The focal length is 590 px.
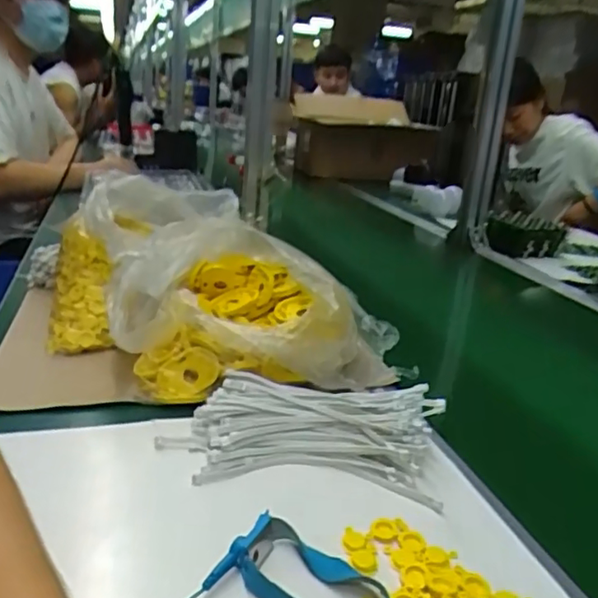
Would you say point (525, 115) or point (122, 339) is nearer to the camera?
point (122, 339)

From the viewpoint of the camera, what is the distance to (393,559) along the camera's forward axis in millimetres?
353

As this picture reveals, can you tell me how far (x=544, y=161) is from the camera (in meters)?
1.63

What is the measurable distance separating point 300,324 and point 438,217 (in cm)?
101.9

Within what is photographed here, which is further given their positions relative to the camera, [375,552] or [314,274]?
[314,274]

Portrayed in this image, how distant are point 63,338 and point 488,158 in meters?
0.92

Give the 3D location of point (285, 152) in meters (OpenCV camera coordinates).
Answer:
(-0.054, -0.583, 2.333)

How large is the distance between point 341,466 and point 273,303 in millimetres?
208

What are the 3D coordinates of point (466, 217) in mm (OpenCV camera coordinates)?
(328, -159, 1144)

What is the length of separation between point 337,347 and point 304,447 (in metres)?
0.10

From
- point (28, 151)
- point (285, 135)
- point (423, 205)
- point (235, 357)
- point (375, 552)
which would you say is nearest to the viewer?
point (375, 552)

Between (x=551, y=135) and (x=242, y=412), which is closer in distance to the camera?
(x=242, y=412)

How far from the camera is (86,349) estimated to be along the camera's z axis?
1.892ft

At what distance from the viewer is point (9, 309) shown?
775 millimetres

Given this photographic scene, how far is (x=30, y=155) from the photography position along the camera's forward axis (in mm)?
1304

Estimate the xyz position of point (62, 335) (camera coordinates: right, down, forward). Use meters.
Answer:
(-0.231, 0.036, 0.570)

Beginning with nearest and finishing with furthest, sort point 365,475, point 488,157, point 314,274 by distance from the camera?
point 365,475, point 314,274, point 488,157

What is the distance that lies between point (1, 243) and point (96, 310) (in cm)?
97.5

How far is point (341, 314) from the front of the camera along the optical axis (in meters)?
0.53

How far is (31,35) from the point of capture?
4.241 feet

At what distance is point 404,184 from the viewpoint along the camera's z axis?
1.74 m

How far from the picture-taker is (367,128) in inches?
70.16

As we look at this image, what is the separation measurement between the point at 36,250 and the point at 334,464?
0.50 metres
